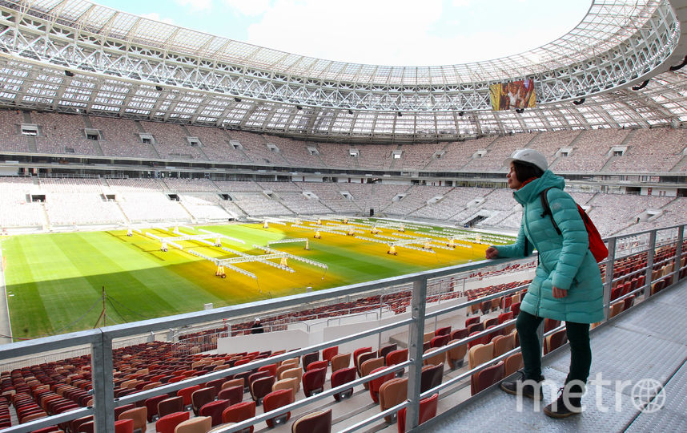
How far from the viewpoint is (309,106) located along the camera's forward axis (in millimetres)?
47344

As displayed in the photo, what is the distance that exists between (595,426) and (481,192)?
191 ft

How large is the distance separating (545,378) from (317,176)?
6723 cm

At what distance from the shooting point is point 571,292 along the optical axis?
3199 mm

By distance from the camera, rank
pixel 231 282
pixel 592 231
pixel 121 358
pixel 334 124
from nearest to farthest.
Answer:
pixel 592 231 → pixel 121 358 → pixel 231 282 → pixel 334 124

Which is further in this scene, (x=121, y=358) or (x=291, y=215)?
(x=291, y=215)

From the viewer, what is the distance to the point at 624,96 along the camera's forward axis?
146 ft

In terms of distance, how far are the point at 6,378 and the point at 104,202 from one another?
3967cm

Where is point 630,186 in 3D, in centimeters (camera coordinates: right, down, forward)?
(3221, -337, 4722)

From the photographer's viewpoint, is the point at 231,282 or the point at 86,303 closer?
the point at 86,303

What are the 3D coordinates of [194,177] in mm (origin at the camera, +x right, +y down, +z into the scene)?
(-20569, -5378, 58281)

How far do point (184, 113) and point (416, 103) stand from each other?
104ft

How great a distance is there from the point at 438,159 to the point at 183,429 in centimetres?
6759

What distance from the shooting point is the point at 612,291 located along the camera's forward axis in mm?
6254

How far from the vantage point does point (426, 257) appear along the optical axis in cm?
2986

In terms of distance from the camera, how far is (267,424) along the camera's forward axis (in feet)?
11.4

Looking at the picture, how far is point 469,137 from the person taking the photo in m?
68.6

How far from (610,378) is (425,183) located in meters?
65.6

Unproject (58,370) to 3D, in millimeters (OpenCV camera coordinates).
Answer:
(-6650, 3591, 9805)

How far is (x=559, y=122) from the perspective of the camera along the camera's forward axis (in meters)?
56.6

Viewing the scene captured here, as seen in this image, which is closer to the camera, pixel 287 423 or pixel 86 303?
pixel 287 423

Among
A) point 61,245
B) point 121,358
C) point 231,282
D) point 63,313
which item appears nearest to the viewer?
point 121,358

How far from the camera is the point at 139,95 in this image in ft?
166
